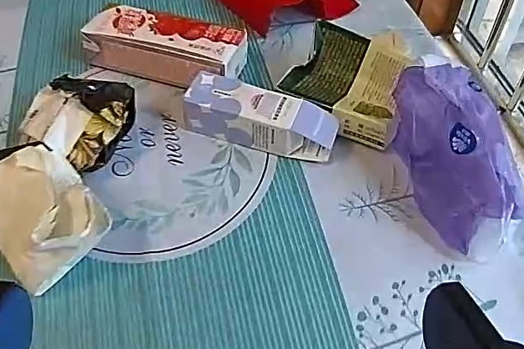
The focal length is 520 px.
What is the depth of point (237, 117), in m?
0.37
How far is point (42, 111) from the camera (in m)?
0.36
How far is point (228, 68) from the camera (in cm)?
40.0
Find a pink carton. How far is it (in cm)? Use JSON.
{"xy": [170, 48], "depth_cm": 40.6}
